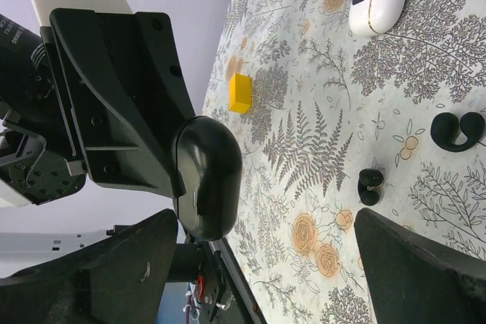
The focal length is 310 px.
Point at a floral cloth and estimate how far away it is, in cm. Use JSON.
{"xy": [352, 93], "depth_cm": 26.5}
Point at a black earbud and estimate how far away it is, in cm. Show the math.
Pixel: (445, 124)
Edges: (457, 118), (458, 152)
Span in pixels = sqrt((458 - 457)^2 + (152 - 118)^2) = 34 px
Physical span: about 1.9 cm
Depth = focal length * physical span / span in pixels = 310 * 1.9 / 34 = 17.3 cm
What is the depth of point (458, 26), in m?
0.189
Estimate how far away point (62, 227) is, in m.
0.718
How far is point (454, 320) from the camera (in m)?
0.071
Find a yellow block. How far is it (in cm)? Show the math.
Pixel: (240, 97)
Edges: (240, 74), (240, 113)
Span in pixels = 113 - 74 = 39 px
Physical span: about 5.6 cm
Depth = focal length * physical span / span in pixels = 310 * 5.6 / 39 = 44.5 cm
